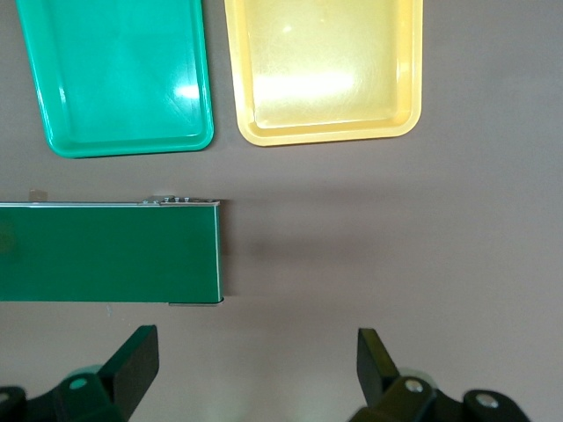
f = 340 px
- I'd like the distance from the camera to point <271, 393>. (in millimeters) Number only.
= 627
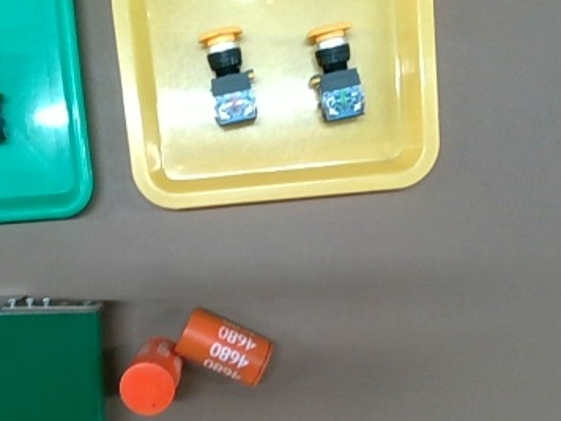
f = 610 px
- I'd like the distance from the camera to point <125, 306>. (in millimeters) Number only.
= 557
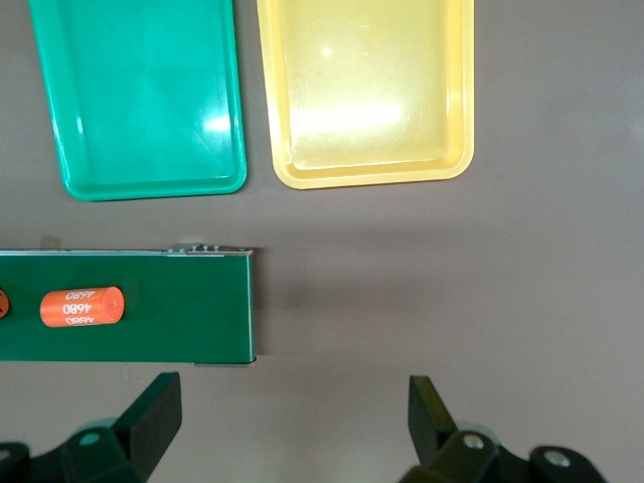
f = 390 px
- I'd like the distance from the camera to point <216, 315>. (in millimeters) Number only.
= 514
